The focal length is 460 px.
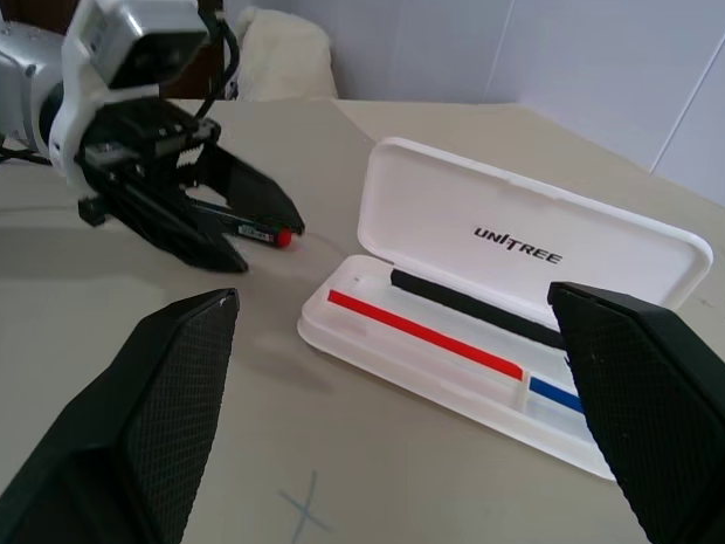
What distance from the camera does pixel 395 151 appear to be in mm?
268

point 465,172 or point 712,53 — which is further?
point 712,53

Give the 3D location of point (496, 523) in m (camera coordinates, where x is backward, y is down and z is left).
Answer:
(-0.210, 0.116, -0.062)

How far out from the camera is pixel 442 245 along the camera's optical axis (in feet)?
0.940

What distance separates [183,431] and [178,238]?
18.9cm

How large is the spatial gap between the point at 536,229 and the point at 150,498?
24.4 cm

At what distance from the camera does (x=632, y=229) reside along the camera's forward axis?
241 mm

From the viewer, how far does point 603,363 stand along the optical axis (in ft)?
0.266

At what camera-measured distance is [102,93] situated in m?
0.225

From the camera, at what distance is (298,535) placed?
0.198 metres

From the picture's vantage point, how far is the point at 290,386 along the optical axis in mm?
261

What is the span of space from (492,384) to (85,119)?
0.882ft

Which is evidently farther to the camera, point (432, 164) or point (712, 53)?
point (712, 53)

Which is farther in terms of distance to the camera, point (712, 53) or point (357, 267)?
point (712, 53)

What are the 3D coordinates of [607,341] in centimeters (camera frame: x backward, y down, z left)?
(-8.1, 1.2, -4.3)

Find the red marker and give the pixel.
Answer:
[275, 235]

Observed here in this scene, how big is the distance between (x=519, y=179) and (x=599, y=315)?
182 mm

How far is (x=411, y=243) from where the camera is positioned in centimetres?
29.2
